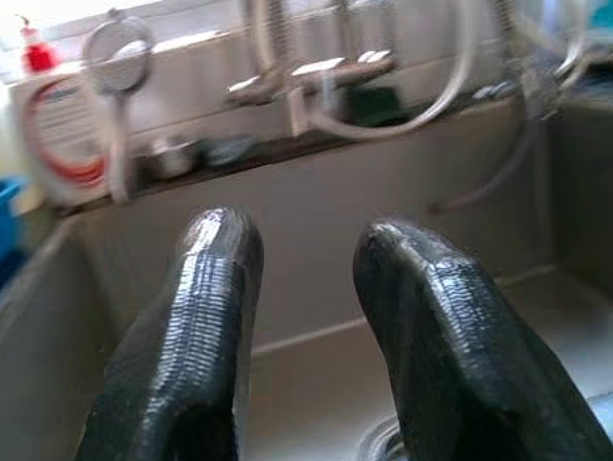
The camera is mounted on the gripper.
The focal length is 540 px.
Q1. Can you tell me whether the spot at pixel (x=127, y=251) or the spot at pixel (x=414, y=269) is closer to the camera?
A1. The spot at pixel (x=414, y=269).

Q2. The spot at pixel (x=198, y=317) vs the spot at pixel (x=95, y=239): is the first one farther from the camera?
A2. No.

Q3. What's the range from the camera to the spot at pixel (x=533, y=212) in cm?
A3. Roughly 62.1 cm.

